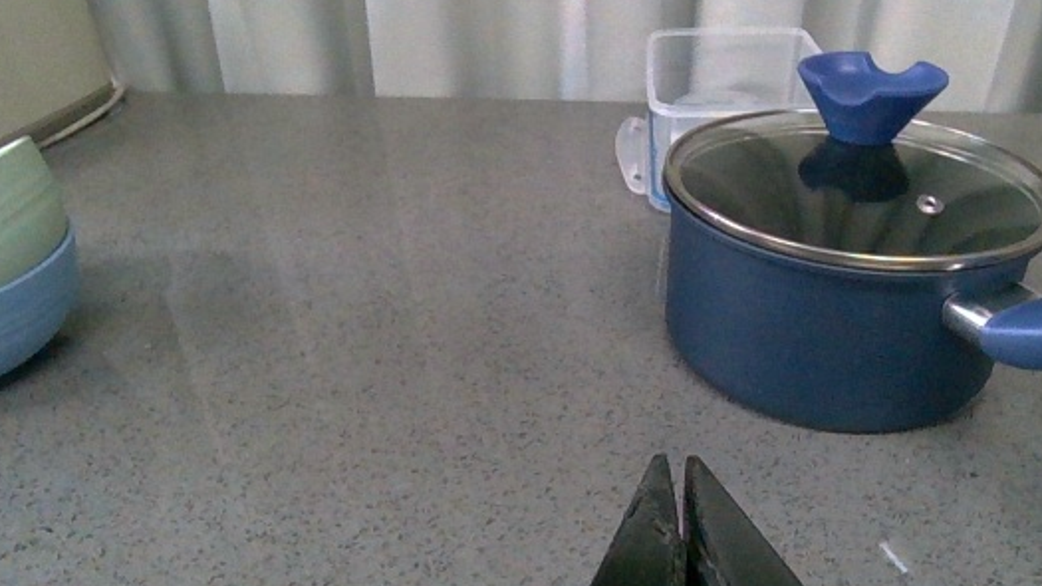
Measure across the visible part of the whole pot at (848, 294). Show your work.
Real size ≈ 14.7 cm
Opposite edges: (938, 71), (948, 416)
Apparent size = √((948 − 938)² + (416 − 71)²) = 345 px
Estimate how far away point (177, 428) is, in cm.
34.7
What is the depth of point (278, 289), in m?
0.451
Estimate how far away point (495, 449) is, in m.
0.336
